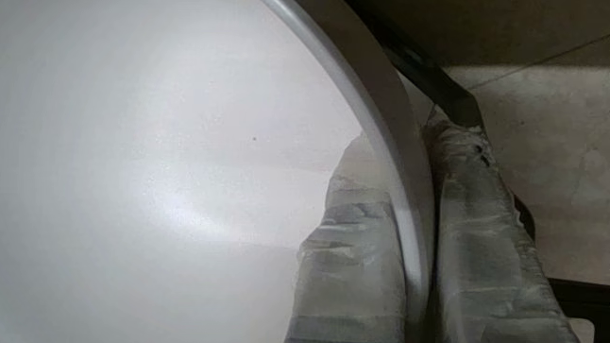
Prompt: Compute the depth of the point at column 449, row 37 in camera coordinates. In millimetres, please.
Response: Maybe 656 mm.

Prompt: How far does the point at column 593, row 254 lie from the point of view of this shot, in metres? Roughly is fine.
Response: That's 0.70 m.

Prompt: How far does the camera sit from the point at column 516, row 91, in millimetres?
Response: Looks like 653 mm.

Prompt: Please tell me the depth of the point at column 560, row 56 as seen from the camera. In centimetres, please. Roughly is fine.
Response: I'd estimate 62 cm.

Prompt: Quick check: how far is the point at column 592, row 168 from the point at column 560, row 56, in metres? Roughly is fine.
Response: Roughly 0.14 m in a straight line.

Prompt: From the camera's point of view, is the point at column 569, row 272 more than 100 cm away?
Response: no

